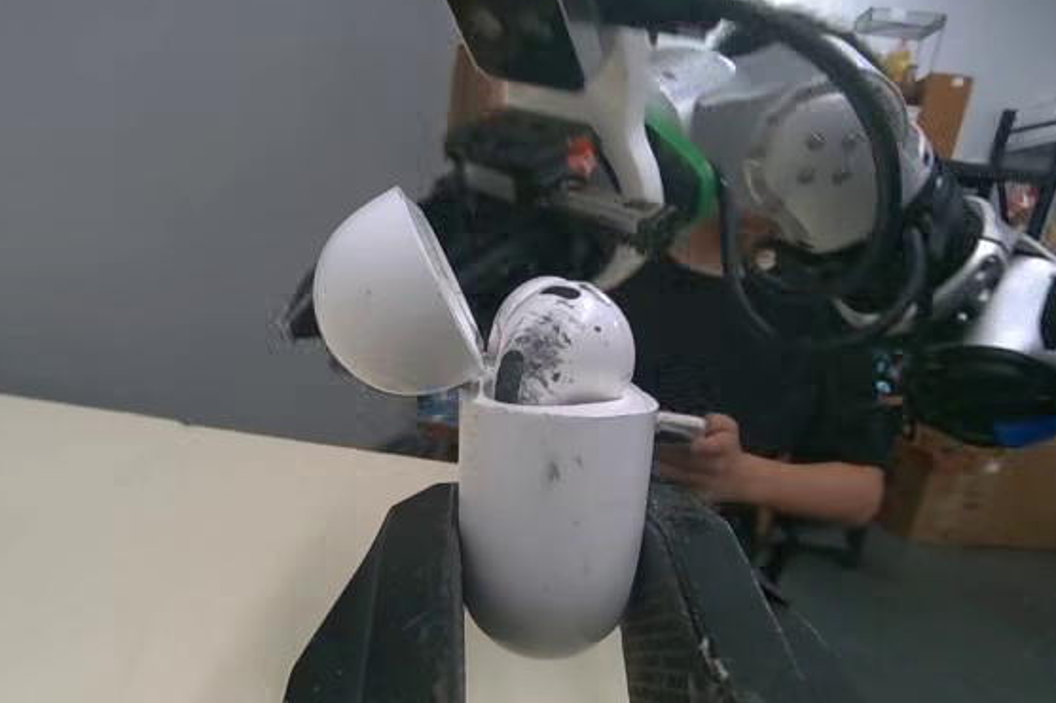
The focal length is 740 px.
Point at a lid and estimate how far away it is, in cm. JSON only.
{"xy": [395, 321], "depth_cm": 7.5}
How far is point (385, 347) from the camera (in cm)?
7.7
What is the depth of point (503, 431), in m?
0.08
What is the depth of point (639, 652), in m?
0.08
